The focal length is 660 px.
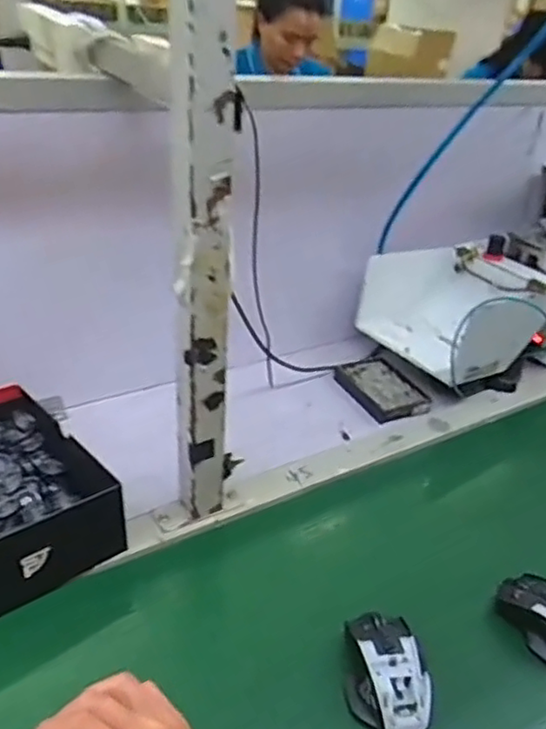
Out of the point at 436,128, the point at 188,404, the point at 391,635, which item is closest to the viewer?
the point at 391,635

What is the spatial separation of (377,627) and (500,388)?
19.93 inches

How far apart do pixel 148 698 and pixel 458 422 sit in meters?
0.614

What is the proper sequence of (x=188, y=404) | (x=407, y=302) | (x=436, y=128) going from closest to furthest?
1. (x=188, y=404)
2. (x=436, y=128)
3. (x=407, y=302)

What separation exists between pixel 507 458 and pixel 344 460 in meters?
0.283

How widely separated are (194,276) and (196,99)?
0.458 ft

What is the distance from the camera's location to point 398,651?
1.813 ft

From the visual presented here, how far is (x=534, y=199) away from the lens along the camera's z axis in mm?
1153

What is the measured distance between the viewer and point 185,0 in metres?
0.485

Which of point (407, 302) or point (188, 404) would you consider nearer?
point (188, 404)

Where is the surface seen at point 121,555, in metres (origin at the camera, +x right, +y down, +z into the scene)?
(-0.158, 0.200, 0.685)

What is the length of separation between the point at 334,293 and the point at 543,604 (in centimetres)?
59.4

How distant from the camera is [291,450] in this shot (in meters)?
0.859

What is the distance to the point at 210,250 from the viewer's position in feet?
1.890

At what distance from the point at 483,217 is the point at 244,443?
2.013 feet

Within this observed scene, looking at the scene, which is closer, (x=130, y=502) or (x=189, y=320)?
(x=189, y=320)

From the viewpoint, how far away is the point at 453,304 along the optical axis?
1.099m

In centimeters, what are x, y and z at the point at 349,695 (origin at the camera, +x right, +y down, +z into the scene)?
(6.5, 28.3, 54.0)

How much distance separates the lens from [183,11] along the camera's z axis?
1.599 ft

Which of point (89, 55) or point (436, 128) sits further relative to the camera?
point (436, 128)

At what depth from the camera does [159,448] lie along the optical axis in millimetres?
904

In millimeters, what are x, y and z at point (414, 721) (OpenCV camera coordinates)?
(118, 298, 521)

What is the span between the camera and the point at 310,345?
1.109 metres
